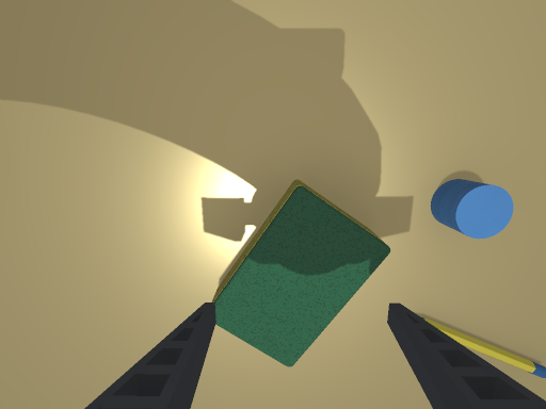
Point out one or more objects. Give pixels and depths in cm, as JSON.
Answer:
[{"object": "sponge", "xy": [296, 274], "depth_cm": 14.6}, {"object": "cylinder", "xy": [472, 208], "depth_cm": 14.4}, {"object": "pencil", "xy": [493, 350], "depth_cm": 18.4}]

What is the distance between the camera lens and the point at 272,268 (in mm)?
146

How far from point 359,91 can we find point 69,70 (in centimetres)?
17.4

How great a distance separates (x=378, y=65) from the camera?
15.1 centimetres

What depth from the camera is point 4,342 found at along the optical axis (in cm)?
20.0

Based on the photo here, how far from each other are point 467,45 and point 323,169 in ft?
0.35

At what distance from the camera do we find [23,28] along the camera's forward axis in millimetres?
150

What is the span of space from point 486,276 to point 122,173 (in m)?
0.26

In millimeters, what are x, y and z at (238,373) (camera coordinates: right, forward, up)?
(-27, 202, -132)

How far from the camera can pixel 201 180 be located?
0.17 meters

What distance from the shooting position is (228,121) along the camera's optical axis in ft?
0.52

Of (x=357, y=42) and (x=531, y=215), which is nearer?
(x=357, y=42)

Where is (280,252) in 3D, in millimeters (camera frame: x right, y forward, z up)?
(4, 143, -27)

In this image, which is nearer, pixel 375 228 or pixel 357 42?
pixel 357 42

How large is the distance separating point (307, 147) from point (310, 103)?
2.6 cm

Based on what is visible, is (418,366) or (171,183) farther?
(171,183)

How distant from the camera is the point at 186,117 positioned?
0.16 metres

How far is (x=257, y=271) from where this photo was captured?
0.480 feet
